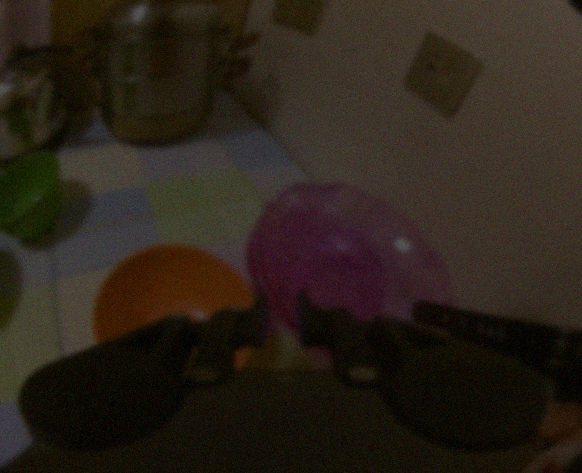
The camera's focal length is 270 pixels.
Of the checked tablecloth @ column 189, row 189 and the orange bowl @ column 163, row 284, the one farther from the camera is the checked tablecloth.
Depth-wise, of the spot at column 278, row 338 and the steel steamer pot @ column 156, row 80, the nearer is the spot at column 278, row 338.
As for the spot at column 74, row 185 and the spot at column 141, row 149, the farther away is the spot at column 141, row 149.
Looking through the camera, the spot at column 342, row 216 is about twenty-four centimetres away.
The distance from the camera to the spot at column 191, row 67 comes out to forty centimetres.
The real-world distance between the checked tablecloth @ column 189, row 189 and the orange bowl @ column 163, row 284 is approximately twenty-one centimetres.
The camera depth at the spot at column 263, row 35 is fifty-four centimetres.
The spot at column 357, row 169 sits forty-four centimetres from the camera.
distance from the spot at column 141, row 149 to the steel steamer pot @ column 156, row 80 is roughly fifteen centimetres
